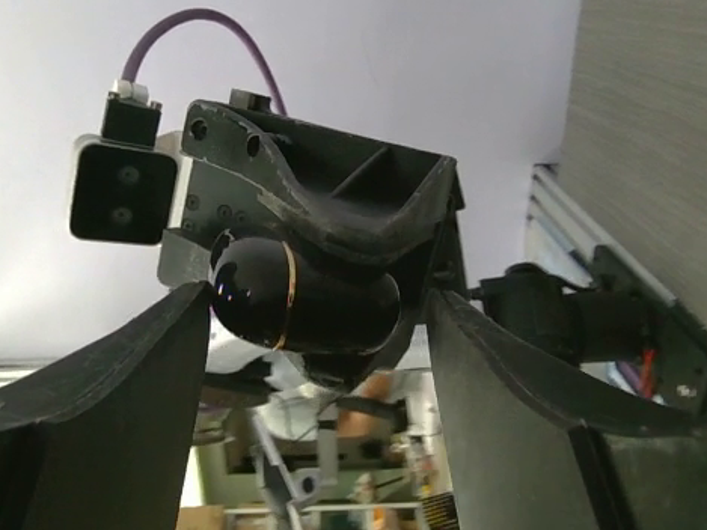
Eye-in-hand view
camera to pixel (471, 484) distance pls
Use millimeters. Tell me briefly. -> 108 mm.
What's the straight distance from pixel (146, 316) over to pixel (471, 484)? Use millimeters. Tell me briefly. -> Approximately 69 mm.
Camera-wise, pixel (77, 21) or pixel (443, 196), which is closer? Tell me briefly. -> Pixel (443, 196) sits closer.
How far does the camera sit from pixel (190, 241)? Use millimeters. Tell me briefly. -> It's 219 mm away.
how about pixel (146, 316), is it farther than 280 mm from the camera -> no
Which sits closer to the camera, pixel (113, 121) or pixel (611, 88), in this frame? Tell me briefly. -> That would be pixel (113, 121).
